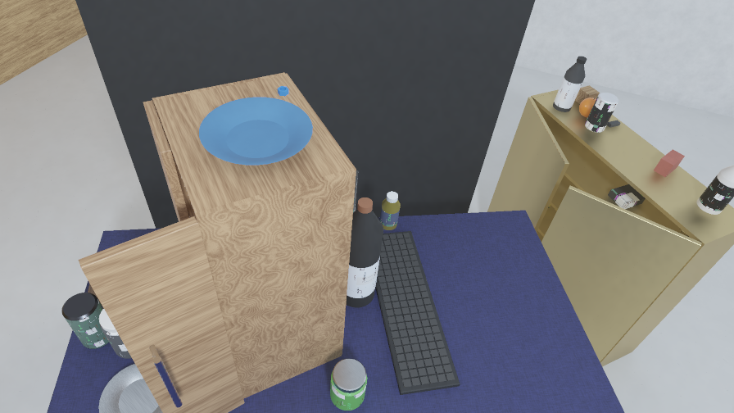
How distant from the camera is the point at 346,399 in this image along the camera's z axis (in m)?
0.95

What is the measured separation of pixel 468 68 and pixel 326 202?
94.7 cm

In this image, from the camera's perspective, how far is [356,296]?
1133 mm

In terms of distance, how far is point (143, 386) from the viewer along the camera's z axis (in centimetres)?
99.8

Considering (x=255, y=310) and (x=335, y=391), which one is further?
(x=335, y=391)

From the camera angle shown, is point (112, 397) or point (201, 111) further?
point (112, 397)

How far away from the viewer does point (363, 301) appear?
3.782 feet

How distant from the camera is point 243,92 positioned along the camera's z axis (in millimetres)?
807

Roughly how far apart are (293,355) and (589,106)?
1.33 metres

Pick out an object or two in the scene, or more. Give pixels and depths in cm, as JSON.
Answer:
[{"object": "bottle", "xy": [390, 211], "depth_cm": 129.4}, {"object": "can", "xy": [85, 319], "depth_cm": 97.2}, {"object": "jar", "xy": [348, 384], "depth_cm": 93.7}]

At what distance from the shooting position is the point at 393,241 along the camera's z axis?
1298mm

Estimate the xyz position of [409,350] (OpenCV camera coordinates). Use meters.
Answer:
(0.093, 0.316, 1.082)

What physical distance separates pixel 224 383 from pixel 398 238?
587 millimetres

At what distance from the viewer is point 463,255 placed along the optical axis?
130.5 cm

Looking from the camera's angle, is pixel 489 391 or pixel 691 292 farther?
pixel 691 292

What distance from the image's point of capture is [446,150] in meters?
1.71

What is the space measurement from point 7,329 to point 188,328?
5.163 feet

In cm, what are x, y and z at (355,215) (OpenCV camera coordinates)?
(-2.2, 1.7, 99.2)
